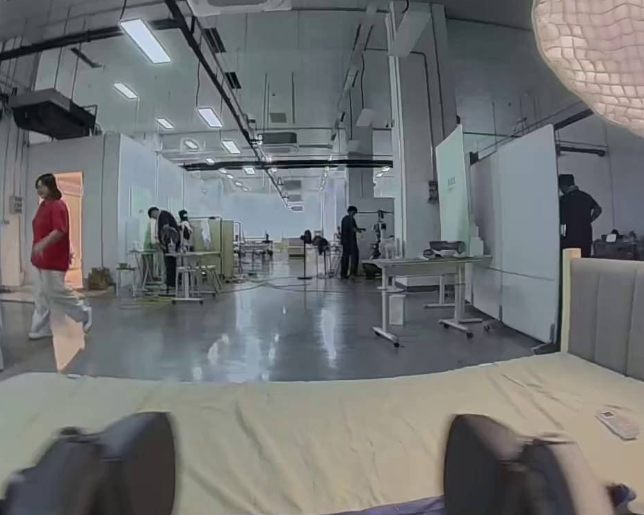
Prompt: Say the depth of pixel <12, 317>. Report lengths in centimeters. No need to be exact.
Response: 405 centimeters

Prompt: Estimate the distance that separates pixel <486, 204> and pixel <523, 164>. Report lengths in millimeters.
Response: 942 millimeters

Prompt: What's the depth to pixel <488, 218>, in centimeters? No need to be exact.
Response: 404 centimeters

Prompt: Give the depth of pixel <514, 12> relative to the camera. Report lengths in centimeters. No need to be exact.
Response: 591 centimeters

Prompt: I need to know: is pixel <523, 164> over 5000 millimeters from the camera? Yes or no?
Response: No

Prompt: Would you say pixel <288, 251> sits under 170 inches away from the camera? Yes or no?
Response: No

